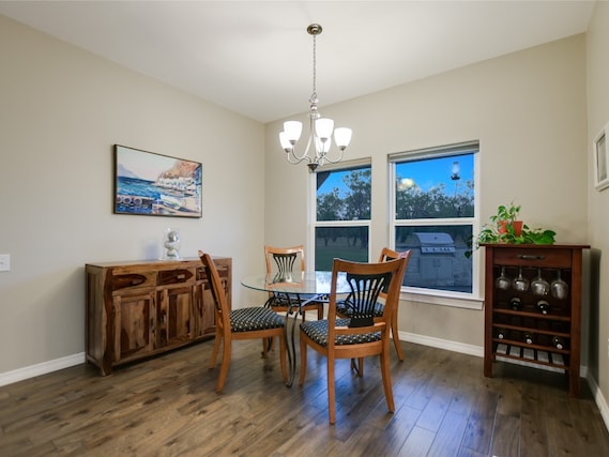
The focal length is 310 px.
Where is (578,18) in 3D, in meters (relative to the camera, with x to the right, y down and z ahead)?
(2.05, -1.57, 2.38)

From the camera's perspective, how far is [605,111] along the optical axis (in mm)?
2065

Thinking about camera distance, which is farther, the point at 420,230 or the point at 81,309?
the point at 420,230

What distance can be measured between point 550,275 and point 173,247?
10.9 feet

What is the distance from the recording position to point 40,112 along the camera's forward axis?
249cm

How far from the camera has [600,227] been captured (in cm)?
216

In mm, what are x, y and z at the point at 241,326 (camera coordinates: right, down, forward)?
(-472, 734, 2327)

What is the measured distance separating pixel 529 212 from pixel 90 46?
4074 millimetres

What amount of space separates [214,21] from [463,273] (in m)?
3.14

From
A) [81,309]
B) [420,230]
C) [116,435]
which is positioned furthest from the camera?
[420,230]

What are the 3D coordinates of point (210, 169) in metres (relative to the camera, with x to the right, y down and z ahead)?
(-1.16, -0.72, 3.84)

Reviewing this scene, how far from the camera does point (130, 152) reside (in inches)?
119

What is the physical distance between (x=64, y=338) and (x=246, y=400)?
68.1 inches

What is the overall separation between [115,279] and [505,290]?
3186 millimetres

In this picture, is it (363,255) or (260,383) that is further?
(363,255)

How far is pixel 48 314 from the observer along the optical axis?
254cm

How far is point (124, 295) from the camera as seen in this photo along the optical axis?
102 inches

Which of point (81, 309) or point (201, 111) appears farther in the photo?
point (201, 111)

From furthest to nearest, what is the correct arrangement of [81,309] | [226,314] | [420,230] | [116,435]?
[420,230] > [81,309] > [226,314] > [116,435]

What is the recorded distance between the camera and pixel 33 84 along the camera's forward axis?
246 centimetres

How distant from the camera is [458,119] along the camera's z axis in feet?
10.1

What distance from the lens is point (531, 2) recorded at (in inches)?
87.4

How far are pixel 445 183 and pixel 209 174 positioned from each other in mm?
2702
